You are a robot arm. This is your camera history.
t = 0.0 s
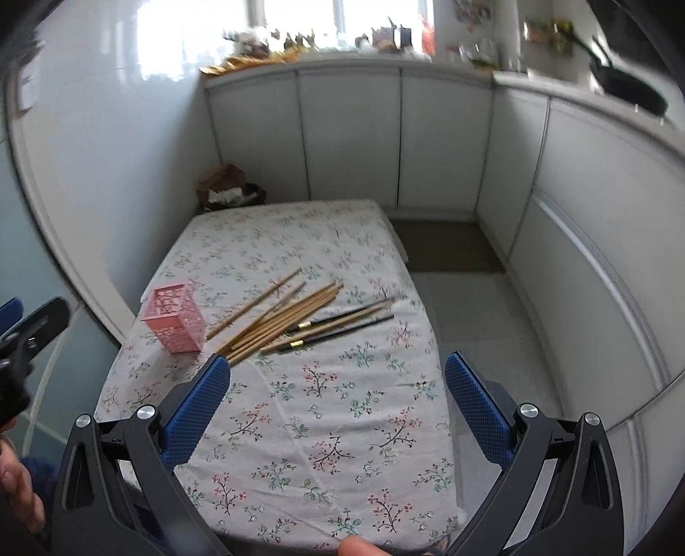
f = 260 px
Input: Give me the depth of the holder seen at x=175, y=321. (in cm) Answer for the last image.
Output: 34.9
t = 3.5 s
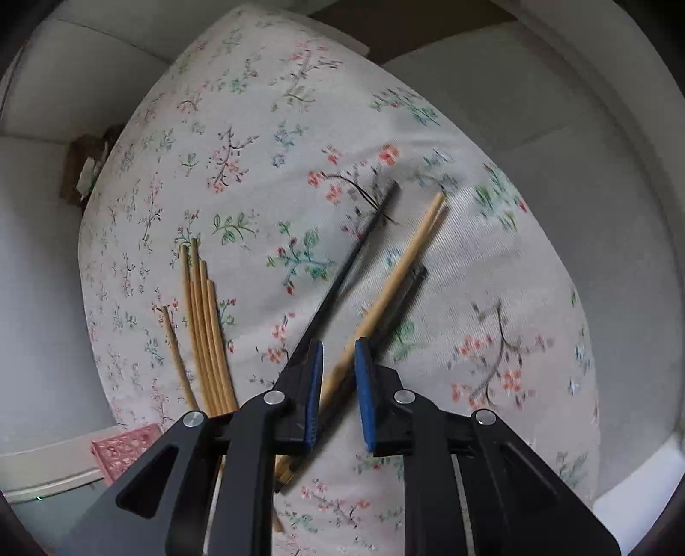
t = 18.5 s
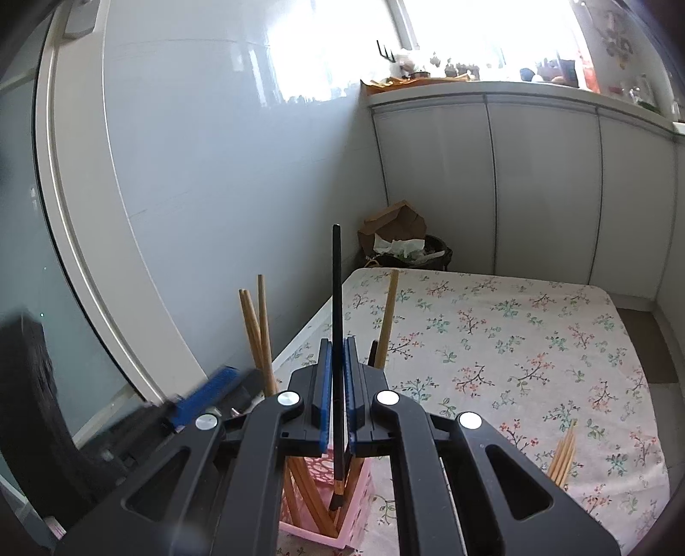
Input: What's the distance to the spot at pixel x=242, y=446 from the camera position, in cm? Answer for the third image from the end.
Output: 29.0
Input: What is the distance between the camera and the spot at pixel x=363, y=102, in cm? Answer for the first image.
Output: 85.6
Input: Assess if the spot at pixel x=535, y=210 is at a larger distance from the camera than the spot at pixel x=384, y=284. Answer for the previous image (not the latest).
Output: Yes.
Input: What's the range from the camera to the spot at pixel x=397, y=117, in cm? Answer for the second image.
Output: 12.3
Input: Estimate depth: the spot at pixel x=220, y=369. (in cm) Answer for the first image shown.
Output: 10.0
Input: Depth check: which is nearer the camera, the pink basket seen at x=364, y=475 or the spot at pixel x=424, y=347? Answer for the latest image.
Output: pink basket seen at x=364, y=475
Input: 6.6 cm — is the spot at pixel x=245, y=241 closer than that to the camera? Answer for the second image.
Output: No.
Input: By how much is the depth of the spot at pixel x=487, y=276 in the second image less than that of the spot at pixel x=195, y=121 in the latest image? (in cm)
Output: 22.2
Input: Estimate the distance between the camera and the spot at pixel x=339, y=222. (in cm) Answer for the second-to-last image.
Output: 13.9
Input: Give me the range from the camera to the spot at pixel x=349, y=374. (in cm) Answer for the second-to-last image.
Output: 13.7
